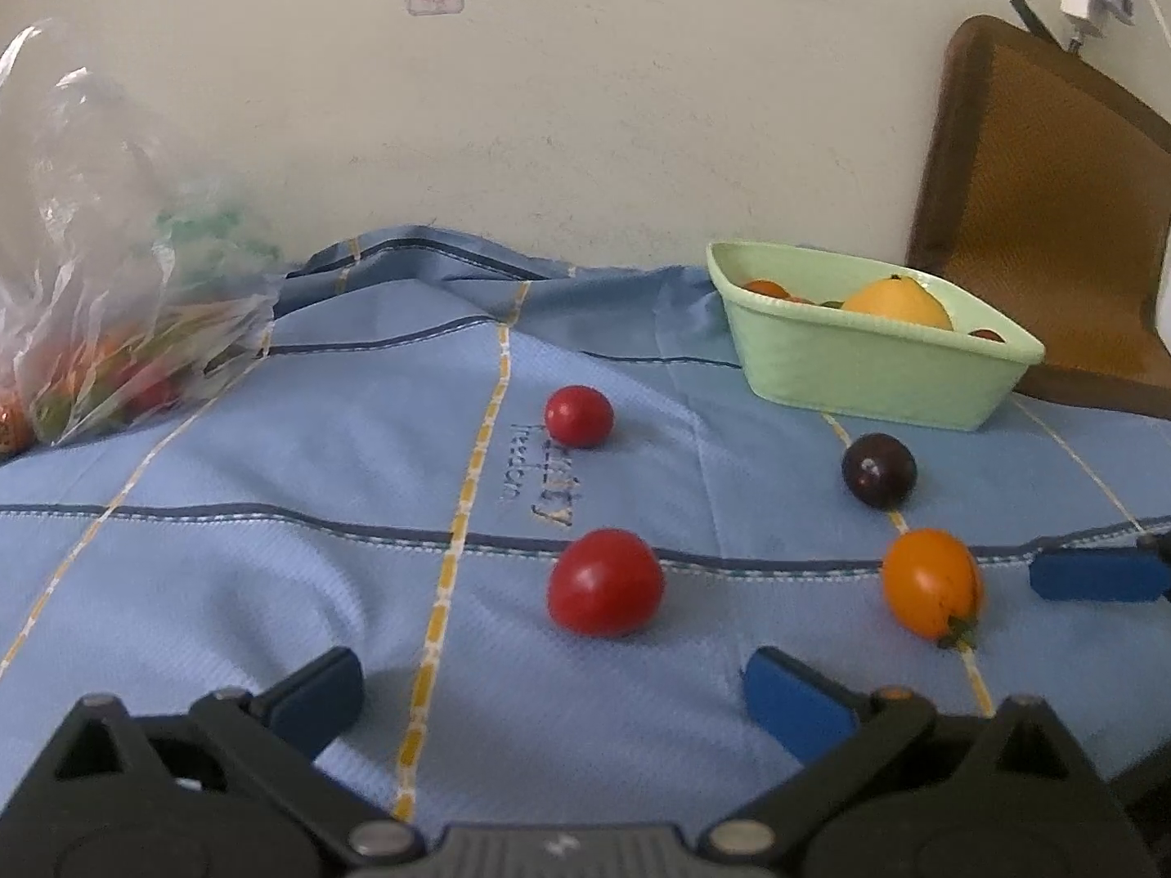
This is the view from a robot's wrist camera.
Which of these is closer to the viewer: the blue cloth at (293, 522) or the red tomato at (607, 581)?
The closer one is the red tomato.
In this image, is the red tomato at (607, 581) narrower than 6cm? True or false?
true
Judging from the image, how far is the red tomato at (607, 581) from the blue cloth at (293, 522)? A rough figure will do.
approx 11cm
